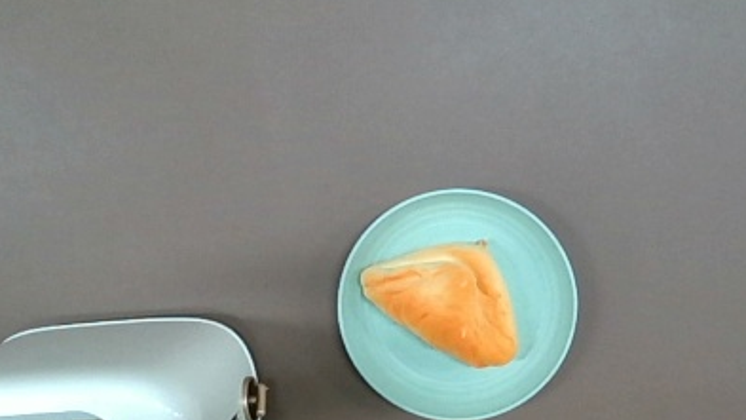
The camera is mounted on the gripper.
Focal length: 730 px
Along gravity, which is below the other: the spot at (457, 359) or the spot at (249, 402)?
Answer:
The spot at (457, 359)
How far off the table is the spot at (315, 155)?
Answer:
0.0 cm
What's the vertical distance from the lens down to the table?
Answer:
61.6 cm
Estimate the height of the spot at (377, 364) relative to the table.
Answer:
1.6 cm
